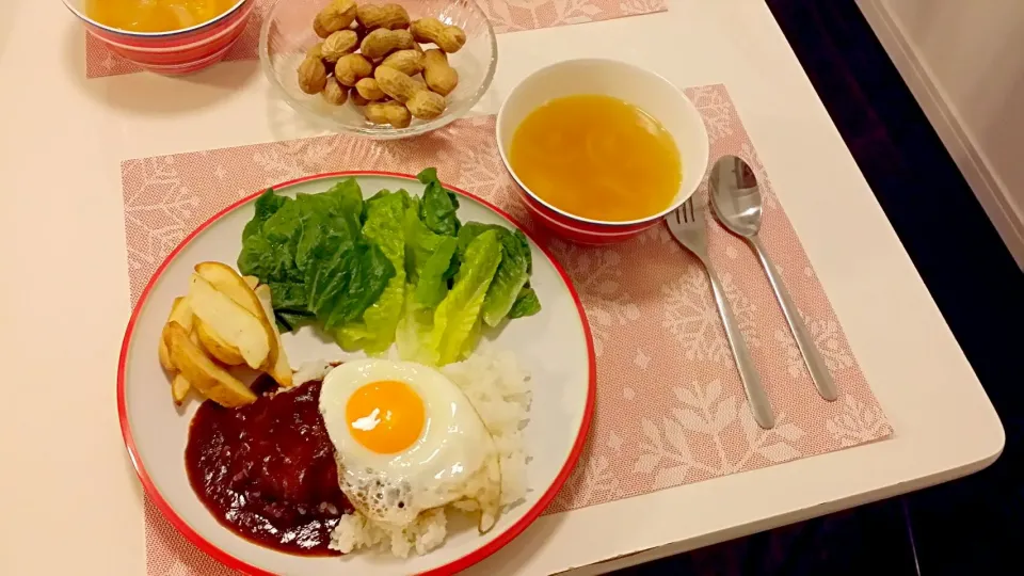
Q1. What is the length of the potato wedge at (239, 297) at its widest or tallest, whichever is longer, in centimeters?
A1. 6 centimeters

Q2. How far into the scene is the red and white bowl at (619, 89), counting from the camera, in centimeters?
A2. 66 centimeters

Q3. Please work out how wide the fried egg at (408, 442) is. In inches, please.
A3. 3 inches

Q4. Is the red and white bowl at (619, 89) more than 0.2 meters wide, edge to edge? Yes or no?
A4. no

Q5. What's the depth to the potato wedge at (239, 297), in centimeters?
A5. 56 centimeters

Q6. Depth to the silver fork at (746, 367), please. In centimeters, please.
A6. 61 centimeters

